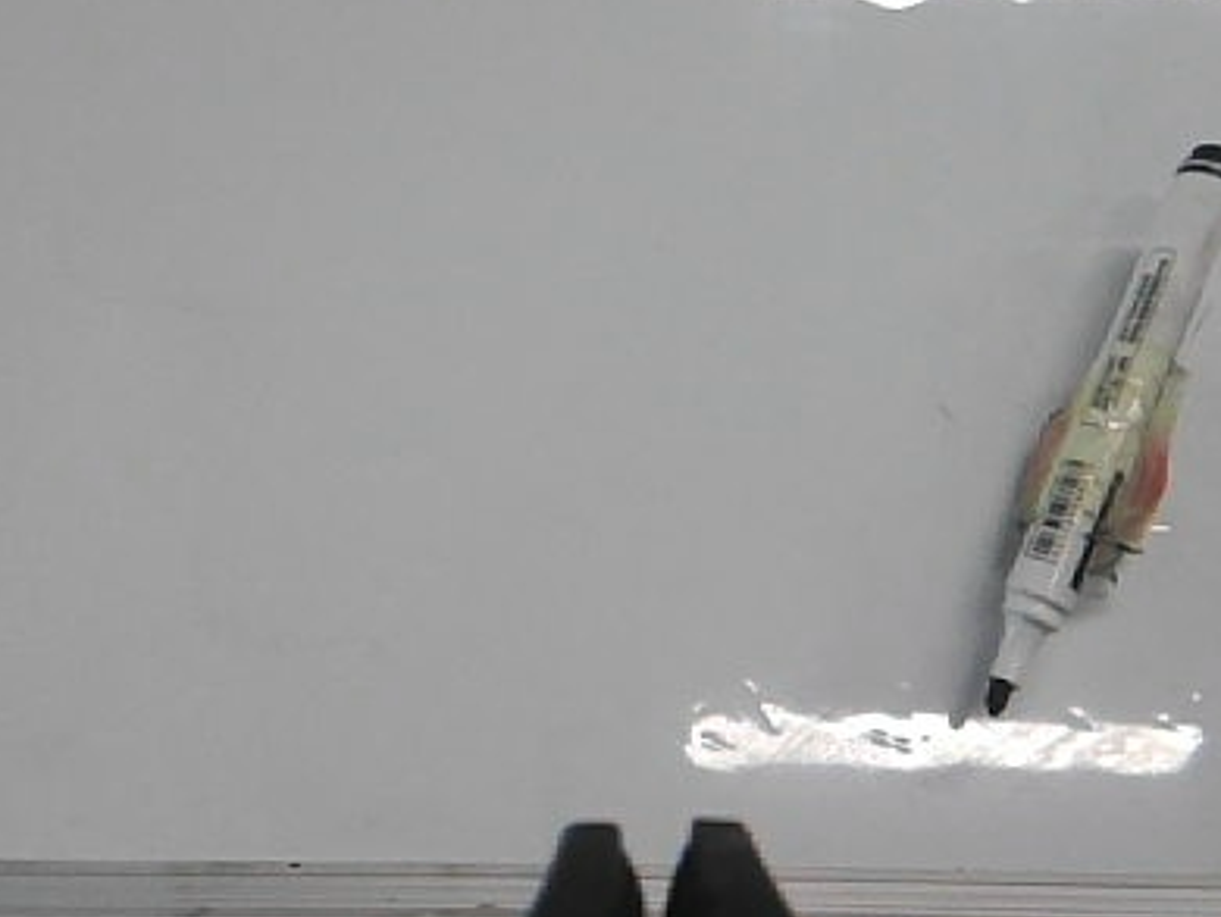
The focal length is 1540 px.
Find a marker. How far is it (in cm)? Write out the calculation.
Location: (1106, 442)
Edge pixels: (1050, 414), (1171, 454)
Apparent size = sqrt((1171 - 1050)**2 + (454 - 414)**2) = 127 px
Real size ~ 2.7 cm
Distance from the camera = focal length * real size / apparent size = 1540 * 2.7 / 127 = 32.7 cm
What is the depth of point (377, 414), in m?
0.35
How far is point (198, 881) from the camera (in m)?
0.32
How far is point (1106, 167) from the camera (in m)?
0.37
